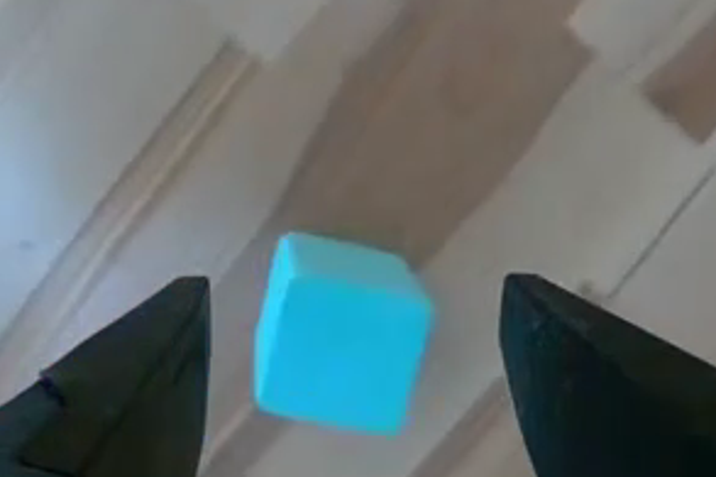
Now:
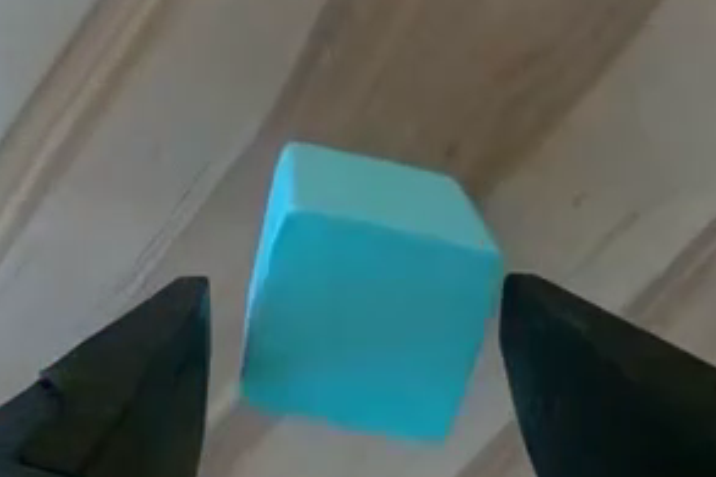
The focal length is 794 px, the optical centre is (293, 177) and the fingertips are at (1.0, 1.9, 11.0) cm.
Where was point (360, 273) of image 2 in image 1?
[342, 316]
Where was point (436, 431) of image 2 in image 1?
[392, 426]
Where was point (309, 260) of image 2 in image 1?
[303, 312]
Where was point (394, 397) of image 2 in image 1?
[364, 401]
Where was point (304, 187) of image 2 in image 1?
[299, 261]
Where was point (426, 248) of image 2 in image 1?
[383, 303]
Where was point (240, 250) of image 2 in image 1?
[248, 310]
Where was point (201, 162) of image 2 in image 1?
[221, 248]
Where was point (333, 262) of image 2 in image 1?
[320, 313]
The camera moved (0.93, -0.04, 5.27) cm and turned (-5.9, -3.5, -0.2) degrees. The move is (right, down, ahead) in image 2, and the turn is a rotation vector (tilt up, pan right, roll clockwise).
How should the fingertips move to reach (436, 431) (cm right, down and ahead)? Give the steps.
In image 1: (392, 426)
Lens distortion: small
Without the rotation = (392, 426) rotated by (5.9, 3.5, 0.2) degrees = (438, 341)
Disparity in y = 341 - 431 = -90 px
Pixels from centre = 341 - 177 = 164 px
Depth = (focal length · move down - pixels from centre · move ahead) / disparity = (794 · (-0.04) - 164 · 5.27) / (-90) = (-31.76 - 864.28) / (-90) = -896.04 / (-90) = 10.0 cm
Right of the camera = (x - centre x) · depth / focal length = (436 - 293) · 10.0 / 794 = 1.8 cm
Down from the camera = (y - centre y) · depth / focal length = (431 - 177) · 10.0 / 794 = 3.2 cm
From the fingertips = (right, down, depth) - fingertips = (1.8, 3.2, 10.0) - (1.0, 1.9, 11.0) = (0.8, 1.3, -1.0) cm
Between the fingers? yes
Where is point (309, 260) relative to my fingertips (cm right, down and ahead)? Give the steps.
In image 1: (303, 312)
Lens distortion: small
Without the rotation = (303, 312) rotated by (5.9, 3.5, 0.2) degrees = (351, 229)
Disparity in x = 351 - 309 = 42 px
Pixels from centre = 351 - 293 = 58 px
Depth = (focal length · move right - pixels from centre · move ahead) / disparity = (794 · 0.93 - 58 · 5.27) / 42 = (738.42 - 305.66) / 42 = 432.76 / 42 = 10.3 cm
Right of the camera = (x - centre x) · depth / focal length = (309 - 293) · 10.3 / 794 = 0.2 cm
Down from the camera = (y - centre y) · depth / focal length = (260 - 177) · 10.3 / 794 = 1.1 cm
From the fingertips = (right, down, depth) - fingertips = (0.2, 1.1, 10.3) - (1.0, 1.9, 11.0) = (-0.8, -0.8, -0.7) cm
Between the fingers? maybe
